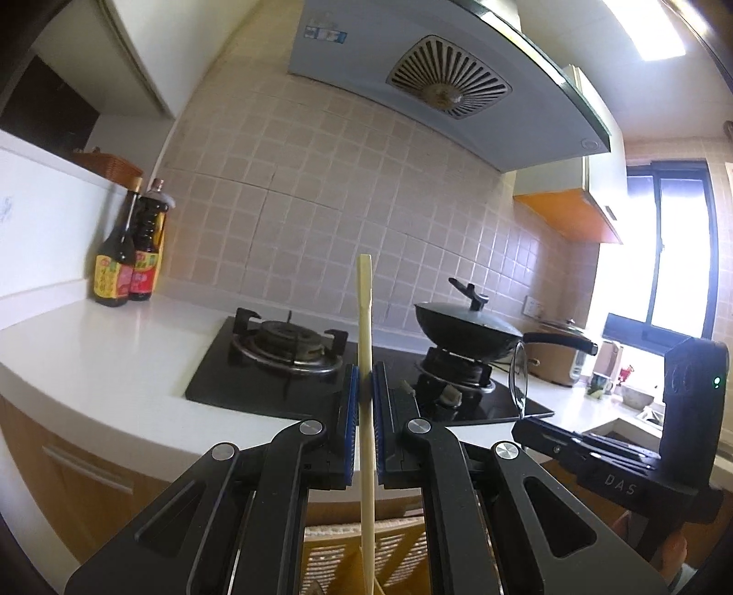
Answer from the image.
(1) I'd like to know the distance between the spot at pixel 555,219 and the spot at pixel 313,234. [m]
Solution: 1.060m
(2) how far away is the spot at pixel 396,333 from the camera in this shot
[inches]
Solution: 35.7in
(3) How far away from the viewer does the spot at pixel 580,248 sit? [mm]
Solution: 1137mm
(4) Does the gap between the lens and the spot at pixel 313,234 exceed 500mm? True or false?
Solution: True
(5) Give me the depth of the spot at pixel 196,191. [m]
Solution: 0.635m
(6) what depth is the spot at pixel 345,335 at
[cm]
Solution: 56.6cm
